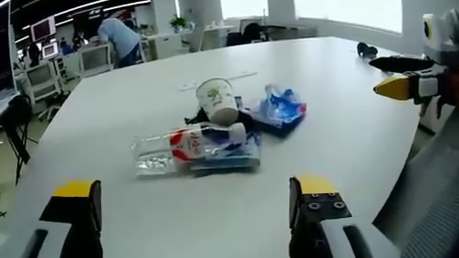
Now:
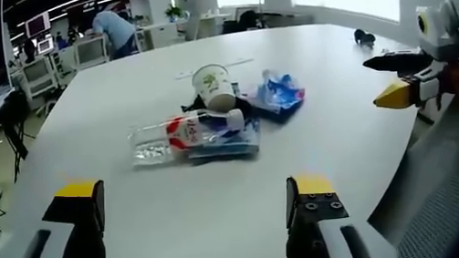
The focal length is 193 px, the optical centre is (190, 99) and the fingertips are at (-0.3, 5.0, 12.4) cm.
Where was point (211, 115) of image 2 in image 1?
[214, 128]
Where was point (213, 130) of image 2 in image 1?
[215, 143]
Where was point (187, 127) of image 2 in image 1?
[191, 139]
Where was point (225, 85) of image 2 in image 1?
[229, 98]
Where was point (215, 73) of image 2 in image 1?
[219, 87]
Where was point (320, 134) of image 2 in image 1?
[321, 148]
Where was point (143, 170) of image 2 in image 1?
[146, 180]
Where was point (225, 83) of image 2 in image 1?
[229, 97]
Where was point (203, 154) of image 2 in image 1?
[205, 166]
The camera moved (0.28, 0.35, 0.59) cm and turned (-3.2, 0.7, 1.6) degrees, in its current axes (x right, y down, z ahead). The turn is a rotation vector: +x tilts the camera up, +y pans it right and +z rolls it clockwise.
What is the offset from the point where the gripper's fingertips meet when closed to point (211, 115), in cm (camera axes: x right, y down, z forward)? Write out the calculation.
Match in image 1: (214, 128)
Lens distortion: small
Corrected for the turn = (214, 128) rotated by (3.2, -0.7, -1.6) degrees = (212, 116)
Parallax in x = 212 - 211 = 1 px, too small to triangulate
Depth ≈ 28.2 cm
Right of the camera = (x - centre x) * depth / focal length = (211 - 190) * 28.2 / 193 = 3.1 cm
Down from the camera = (y - centre y) * depth / focal length = (115 - 99) * 28.2 / 193 = 2.3 cm
Offset = (right, down, depth) - fingertips = (3.1, 2.3, 28.2) - (-0.3, 5.0, 12.4) = (3.4, -2.7, 15.8) cm
Between the fingers? no
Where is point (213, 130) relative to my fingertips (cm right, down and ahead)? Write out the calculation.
Match in image 1: (215, 143)
Lens distortion: small
Corrected for the turn = (215, 143) rotated by (3.2, -0.7, -1.6) degrees = (213, 131)
Parallax in y = 131 - 130 = 1 px, too small to triangulate
Depth ≈ 28.4 cm
Right of the camera = (x - centre x) * depth / focal length = (213 - 190) * 28.4 / 193 = 3.4 cm
Down from the camera = (y - centre y) * depth / focal length = (130 - 99) * 28.4 / 193 = 4.6 cm
Offset = (right, down, depth) - fingertips = (3.4, 4.6, 28.4) - (-0.3, 5.0, 12.4) = (3.7, -0.4, 16.0) cm
Between the fingers? no
